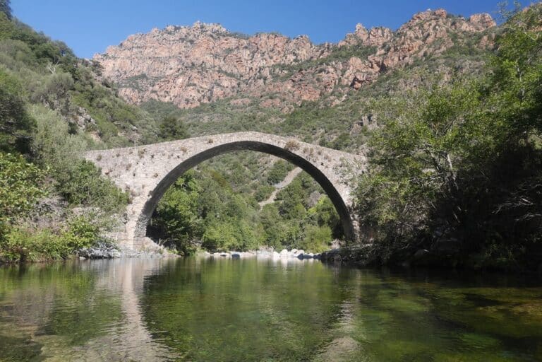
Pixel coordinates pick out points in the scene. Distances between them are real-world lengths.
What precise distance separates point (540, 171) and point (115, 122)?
3765 cm

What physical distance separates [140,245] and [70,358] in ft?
57.4

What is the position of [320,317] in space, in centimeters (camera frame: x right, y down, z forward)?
(60, 165, 486)

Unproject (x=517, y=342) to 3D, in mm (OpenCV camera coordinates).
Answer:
(2230, 1458, 3619)

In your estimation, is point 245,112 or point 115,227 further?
point 245,112

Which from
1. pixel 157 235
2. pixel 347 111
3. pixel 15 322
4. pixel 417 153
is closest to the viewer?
pixel 15 322

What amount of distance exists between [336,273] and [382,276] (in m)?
1.58

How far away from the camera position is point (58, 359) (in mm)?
2998

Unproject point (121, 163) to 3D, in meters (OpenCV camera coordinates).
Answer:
(-7.30, -0.84, 19.50)

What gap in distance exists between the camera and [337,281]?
29.8 ft

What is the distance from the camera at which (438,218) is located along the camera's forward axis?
12141mm

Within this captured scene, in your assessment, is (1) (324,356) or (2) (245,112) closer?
(1) (324,356)

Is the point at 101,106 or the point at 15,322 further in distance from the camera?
the point at 101,106

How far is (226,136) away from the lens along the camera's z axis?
2008 cm

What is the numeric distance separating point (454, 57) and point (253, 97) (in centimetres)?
4069

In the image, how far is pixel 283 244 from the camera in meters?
46.8

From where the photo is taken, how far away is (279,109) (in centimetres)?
6819

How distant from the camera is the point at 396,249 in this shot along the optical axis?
13.5 metres

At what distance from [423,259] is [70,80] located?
3008 cm

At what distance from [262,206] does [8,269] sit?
4902 cm

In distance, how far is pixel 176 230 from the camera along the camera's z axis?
82.6ft

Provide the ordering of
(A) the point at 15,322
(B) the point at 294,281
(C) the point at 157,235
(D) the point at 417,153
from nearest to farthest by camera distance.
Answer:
(A) the point at 15,322, (B) the point at 294,281, (D) the point at 417,153, (C) the point at 157,235

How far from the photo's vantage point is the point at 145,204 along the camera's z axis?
1930cm
